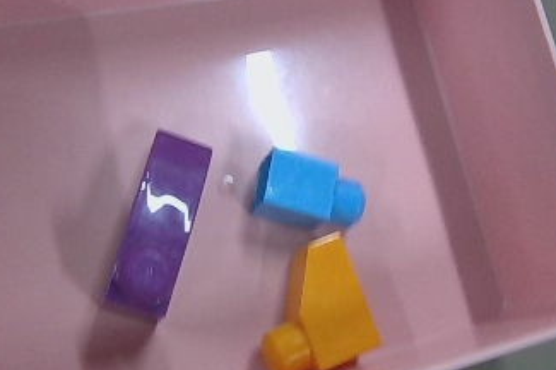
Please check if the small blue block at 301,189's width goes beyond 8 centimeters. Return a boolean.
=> False
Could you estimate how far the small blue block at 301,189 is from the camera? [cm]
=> 42.9 centimeters.
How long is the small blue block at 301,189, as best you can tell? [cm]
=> 6.2 centimeters.
